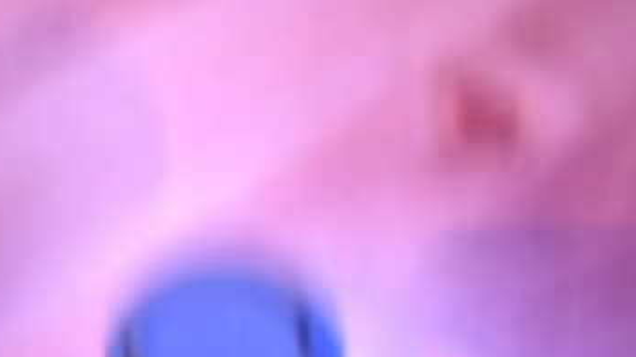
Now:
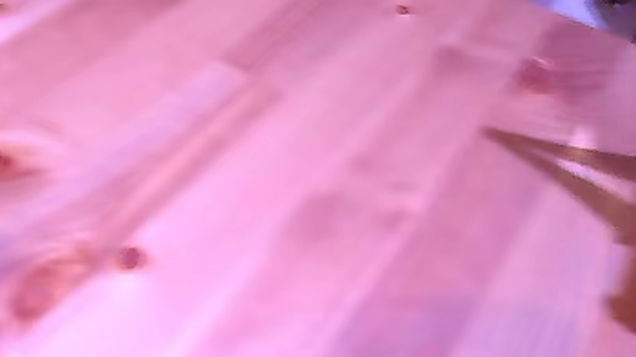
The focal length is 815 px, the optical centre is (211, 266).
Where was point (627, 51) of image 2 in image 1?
out of view
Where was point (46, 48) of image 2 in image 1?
out of view
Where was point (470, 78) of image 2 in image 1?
out of view
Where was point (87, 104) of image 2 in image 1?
out of view
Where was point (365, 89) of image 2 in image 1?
out of view
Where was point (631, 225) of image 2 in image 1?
out of view
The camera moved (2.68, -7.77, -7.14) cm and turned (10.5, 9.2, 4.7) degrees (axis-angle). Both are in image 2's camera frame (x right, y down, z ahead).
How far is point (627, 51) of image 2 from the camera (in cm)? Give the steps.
Match in image 1: out of view, so can't triangulate
Depth ≈ 53.4 cm
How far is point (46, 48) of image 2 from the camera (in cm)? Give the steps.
Match in image 1: out of view, so can't triangulate
Depth ≈ 45.0 cm
